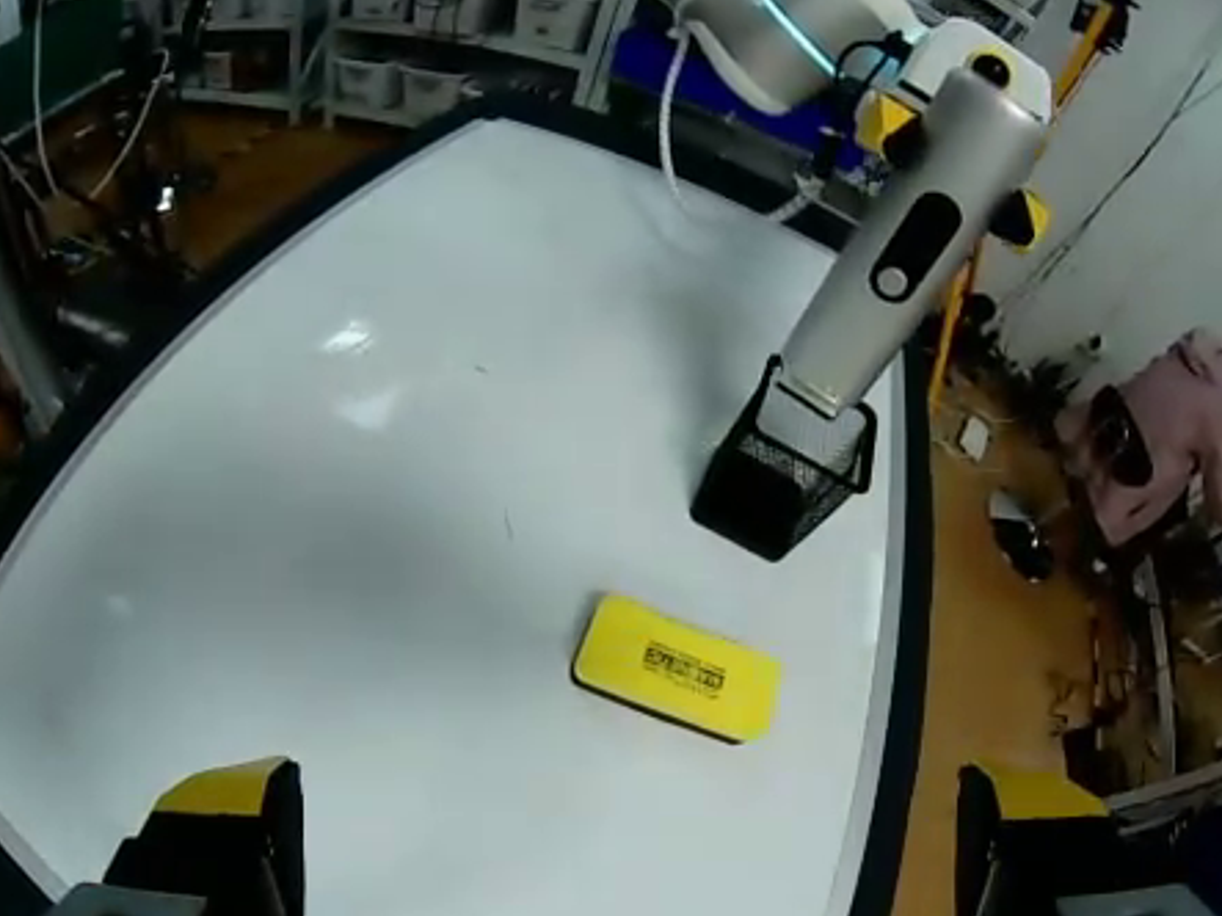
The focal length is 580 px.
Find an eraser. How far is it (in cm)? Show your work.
Location: (677, 671)
Edge pixels: (661, 716), (697, 626)
Size in the image = √((697 − 661)² + (716 − 626)²) = 97 px
Physical size ≈ 5.3 cm
Distance = focal length × physical size / size in the image = 580 × 5.3 / 97 = 31.7 cm
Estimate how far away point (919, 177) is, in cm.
18.0
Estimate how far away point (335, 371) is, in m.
0.36
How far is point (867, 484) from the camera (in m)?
0.30
